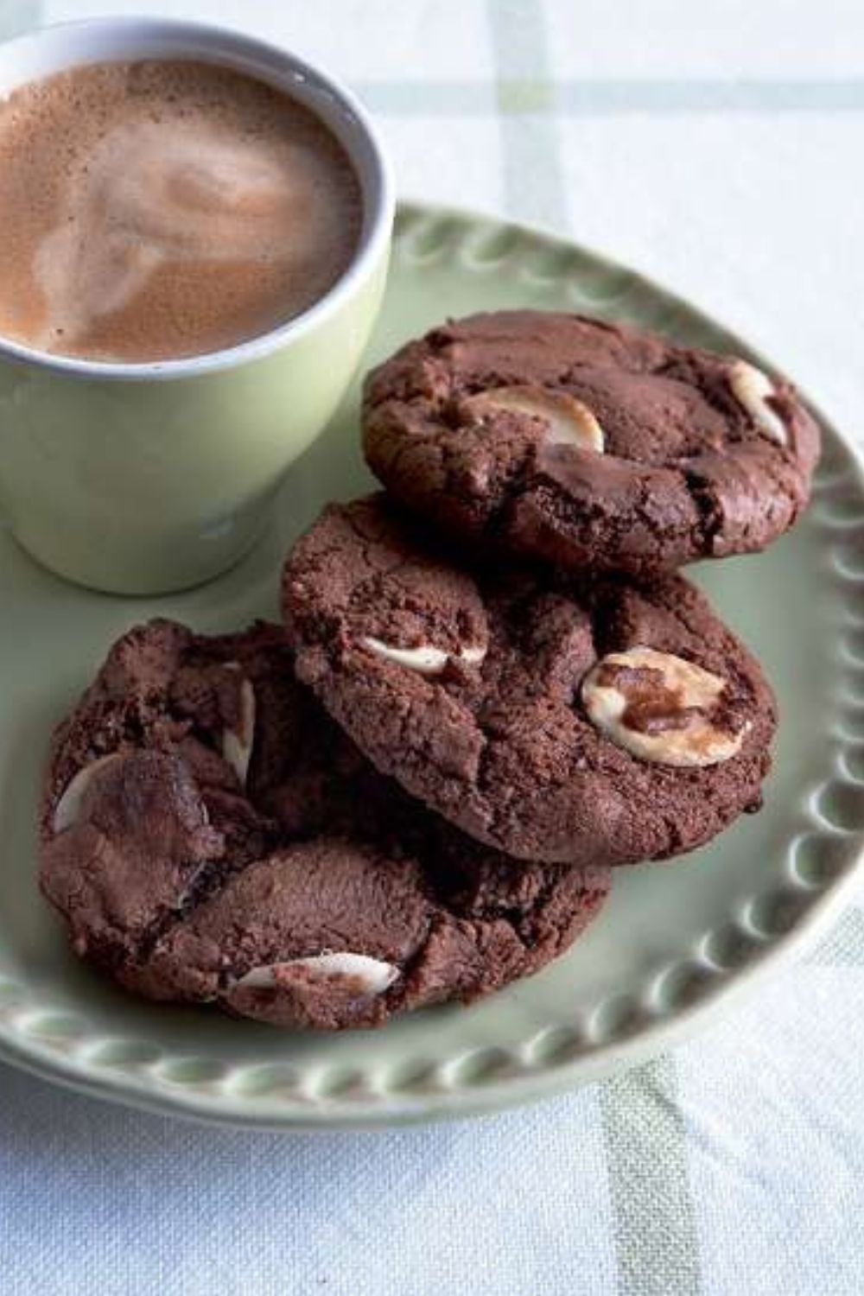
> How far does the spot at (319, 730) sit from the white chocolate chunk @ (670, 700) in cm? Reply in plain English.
About 5.0 cm.
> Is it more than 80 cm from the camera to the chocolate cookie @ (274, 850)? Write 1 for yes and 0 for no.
0
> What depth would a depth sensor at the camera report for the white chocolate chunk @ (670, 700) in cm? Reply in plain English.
Around 36.2 cm.
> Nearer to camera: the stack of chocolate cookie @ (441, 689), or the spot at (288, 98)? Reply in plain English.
It looks like the stack of chocolate cookie @ (441, 689) is nearer.
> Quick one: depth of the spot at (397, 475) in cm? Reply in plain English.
The camera is 37.9 cm from the spot at (397, 475).
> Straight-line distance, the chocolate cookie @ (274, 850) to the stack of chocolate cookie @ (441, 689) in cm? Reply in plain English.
~3.2 cm
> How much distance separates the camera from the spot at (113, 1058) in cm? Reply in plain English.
33.9 cm, roughly.
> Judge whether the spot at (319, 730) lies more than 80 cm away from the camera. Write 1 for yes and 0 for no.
0
